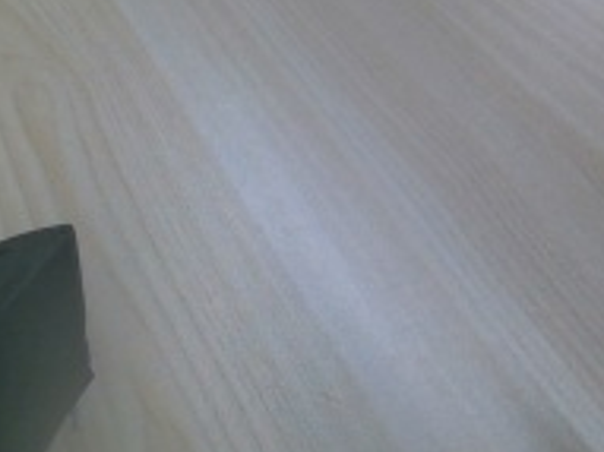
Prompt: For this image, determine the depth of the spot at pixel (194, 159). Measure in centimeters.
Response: 17.4

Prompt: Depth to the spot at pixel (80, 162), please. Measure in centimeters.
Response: 17.6

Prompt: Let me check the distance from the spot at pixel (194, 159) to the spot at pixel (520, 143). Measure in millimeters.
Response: 81

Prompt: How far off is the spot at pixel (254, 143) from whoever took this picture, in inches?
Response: 6.9

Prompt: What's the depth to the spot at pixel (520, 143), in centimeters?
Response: 16.7

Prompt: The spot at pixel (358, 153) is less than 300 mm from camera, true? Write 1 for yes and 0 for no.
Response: 1

